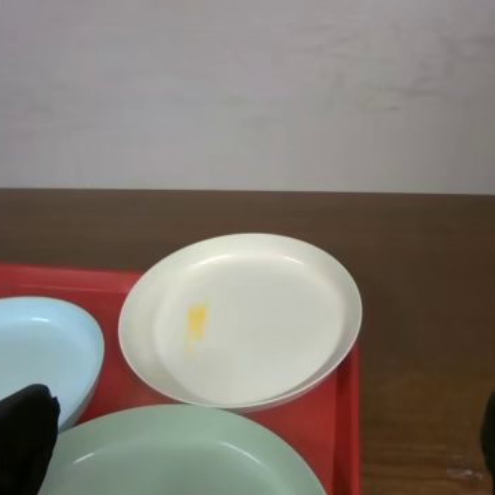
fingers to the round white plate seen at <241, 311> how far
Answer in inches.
around 10.9 inches
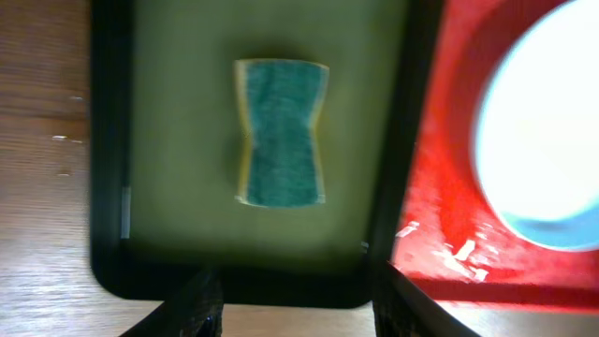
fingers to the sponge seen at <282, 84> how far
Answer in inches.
around 4.8 inches
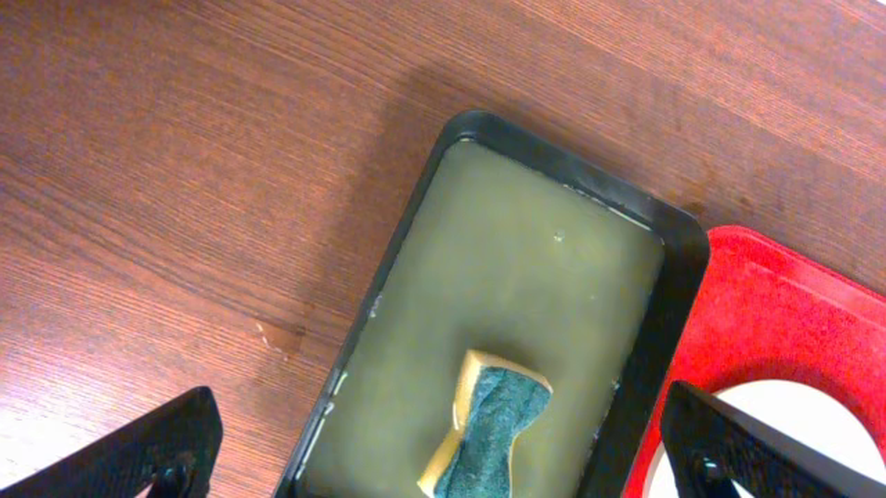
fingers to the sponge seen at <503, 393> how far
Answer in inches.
around 7.3 inches
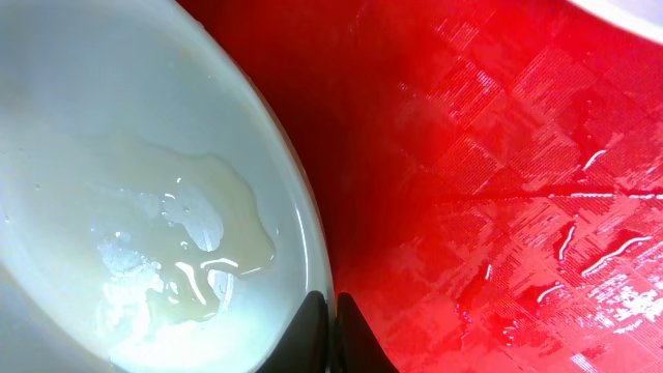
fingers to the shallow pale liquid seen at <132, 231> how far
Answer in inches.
around 3.0 inches
